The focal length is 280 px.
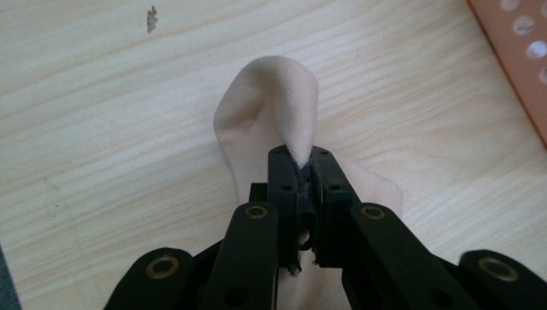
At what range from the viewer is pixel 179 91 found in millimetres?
155

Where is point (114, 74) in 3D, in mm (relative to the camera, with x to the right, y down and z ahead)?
(-88, -45, 154)

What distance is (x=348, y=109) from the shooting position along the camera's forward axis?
0.162 m

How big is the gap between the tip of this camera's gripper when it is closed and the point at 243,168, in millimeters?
39

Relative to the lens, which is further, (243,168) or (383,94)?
(383,94)

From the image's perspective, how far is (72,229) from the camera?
0.143 m

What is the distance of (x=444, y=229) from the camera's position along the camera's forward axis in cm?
15.8

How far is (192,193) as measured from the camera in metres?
0.150

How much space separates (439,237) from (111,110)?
0.195m

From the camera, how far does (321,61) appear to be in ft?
0.537

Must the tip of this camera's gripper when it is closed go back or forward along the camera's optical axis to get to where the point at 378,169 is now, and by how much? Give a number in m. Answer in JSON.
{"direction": "forward", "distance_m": 0.046}

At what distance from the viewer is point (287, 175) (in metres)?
0.091

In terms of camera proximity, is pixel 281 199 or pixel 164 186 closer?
pixel 281 199

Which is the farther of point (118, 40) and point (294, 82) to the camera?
point (118, 40)

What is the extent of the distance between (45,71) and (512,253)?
0.281 metres

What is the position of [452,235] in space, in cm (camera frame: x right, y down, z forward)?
(10.2, 4.6, 15.8)

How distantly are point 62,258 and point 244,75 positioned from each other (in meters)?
0.130

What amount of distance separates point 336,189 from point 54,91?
0.521 feet

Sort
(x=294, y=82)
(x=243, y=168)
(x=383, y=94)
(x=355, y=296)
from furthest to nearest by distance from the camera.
(x=383, y=94) → (x=243, y=168) → (x=294, y=82) → (x=355, y=296)

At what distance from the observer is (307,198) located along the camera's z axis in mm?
92

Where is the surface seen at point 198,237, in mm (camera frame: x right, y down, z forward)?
(-40, 43, 148)

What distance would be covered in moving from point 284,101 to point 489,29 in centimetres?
15.1

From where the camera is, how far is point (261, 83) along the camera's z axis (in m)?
0.120

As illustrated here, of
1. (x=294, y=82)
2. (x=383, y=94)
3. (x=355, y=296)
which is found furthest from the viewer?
(x=383, y=94)

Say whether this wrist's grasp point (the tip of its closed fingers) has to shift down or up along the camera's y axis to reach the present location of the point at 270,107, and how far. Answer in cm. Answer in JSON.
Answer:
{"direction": "up", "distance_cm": 2.9}

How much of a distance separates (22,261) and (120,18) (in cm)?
13.8

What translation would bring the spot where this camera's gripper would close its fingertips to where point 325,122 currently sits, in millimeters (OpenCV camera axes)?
(20, -26, 46)
